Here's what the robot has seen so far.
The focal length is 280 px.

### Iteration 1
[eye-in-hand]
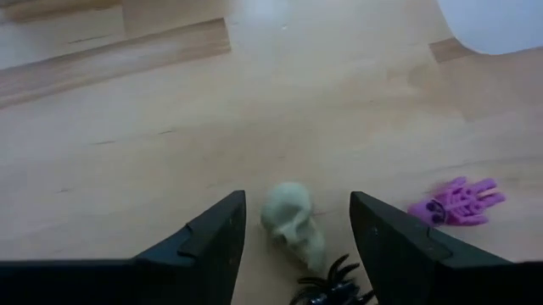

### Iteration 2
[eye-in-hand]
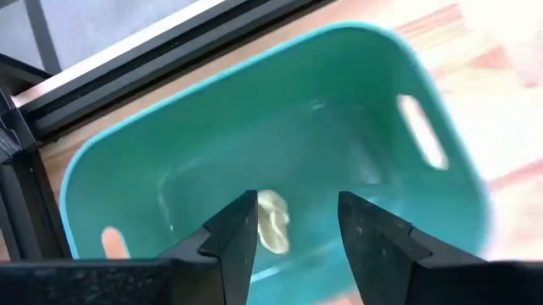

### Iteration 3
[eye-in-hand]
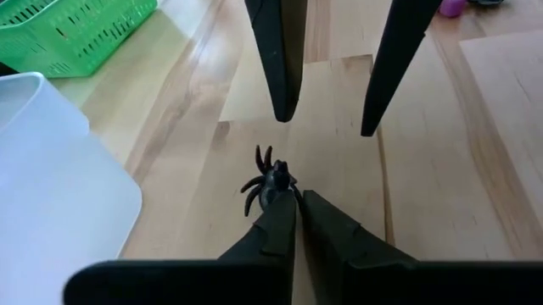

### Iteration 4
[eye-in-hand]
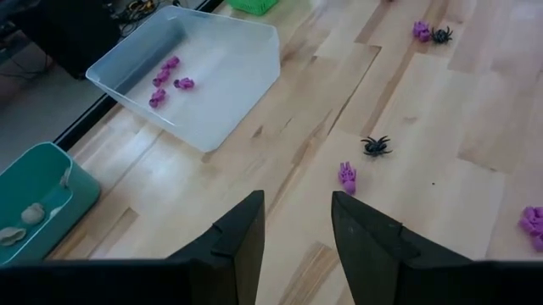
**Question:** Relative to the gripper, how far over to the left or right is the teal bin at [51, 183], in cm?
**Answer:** Left 32.2 cm

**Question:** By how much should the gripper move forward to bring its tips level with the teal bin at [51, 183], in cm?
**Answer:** ~24.5 cm

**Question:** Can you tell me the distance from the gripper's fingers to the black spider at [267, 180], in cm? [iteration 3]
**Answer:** ~1.6 cm

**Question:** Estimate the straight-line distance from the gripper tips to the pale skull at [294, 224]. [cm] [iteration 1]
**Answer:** ~1.0 cm

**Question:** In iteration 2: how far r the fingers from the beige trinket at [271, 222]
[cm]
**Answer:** ~5.0 cm

